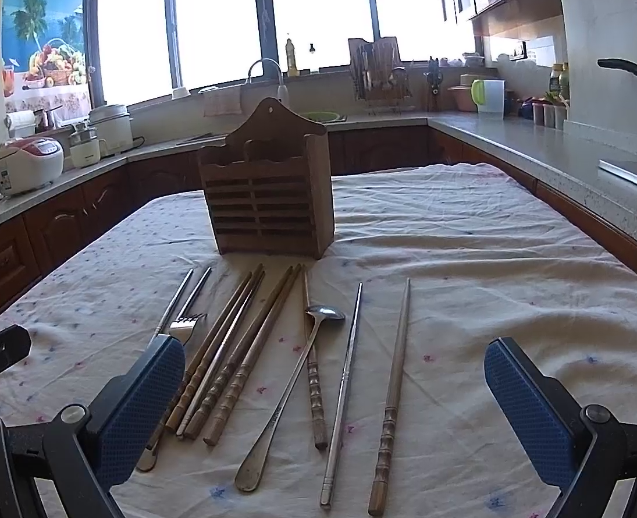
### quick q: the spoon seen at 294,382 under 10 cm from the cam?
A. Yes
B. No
B

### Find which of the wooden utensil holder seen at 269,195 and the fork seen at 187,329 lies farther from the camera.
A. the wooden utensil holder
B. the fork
A

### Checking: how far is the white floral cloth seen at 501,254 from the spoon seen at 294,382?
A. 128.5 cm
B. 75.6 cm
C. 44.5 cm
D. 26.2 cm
D

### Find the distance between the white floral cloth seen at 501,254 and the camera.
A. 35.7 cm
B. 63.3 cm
A

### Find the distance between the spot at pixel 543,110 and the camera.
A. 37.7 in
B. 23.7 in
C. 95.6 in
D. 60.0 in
A

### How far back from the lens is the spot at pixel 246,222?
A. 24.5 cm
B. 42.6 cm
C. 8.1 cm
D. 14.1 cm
B

